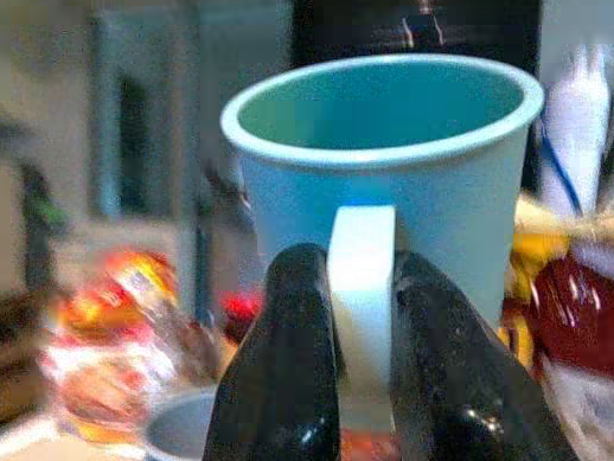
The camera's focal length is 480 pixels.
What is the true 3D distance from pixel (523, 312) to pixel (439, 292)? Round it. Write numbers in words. Twenty-six centimetres
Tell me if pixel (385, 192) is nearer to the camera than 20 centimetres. Yes
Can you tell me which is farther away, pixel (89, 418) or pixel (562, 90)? Pixel (562, 90)
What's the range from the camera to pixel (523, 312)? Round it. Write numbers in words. Thirty centimetres
